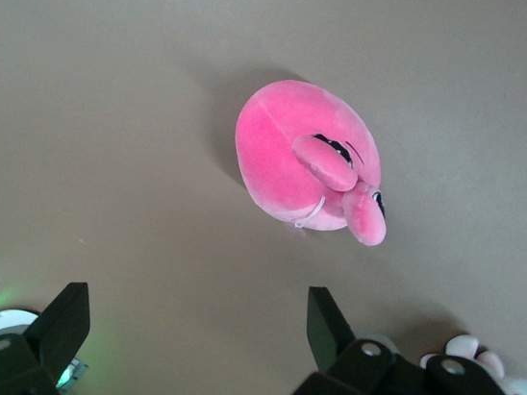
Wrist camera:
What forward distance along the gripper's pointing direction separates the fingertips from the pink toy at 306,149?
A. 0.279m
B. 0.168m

B. 0.168m

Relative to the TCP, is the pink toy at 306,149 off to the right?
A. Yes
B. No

A. Yes

